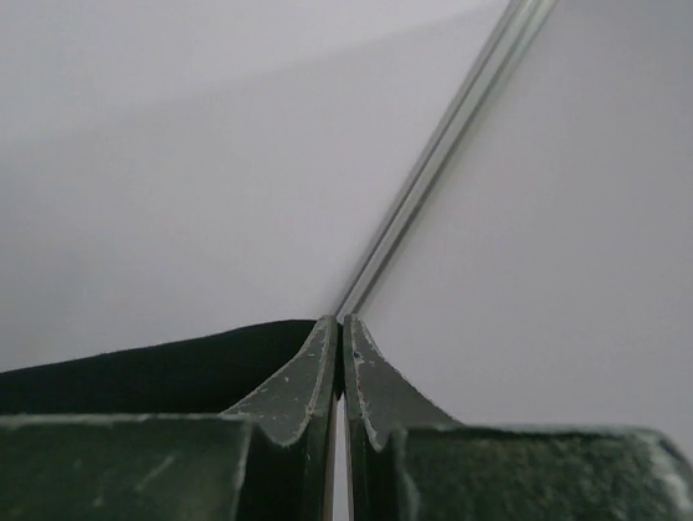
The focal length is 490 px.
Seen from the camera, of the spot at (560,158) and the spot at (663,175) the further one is the spot at (560,158).
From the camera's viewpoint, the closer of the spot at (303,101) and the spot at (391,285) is the spot at (303,101).
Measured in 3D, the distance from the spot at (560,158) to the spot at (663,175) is 10.4 cm.
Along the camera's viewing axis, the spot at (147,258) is 56.1 cm out.
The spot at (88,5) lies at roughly 42.4 cm from the camera.
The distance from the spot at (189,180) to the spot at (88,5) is 18.1 cm.
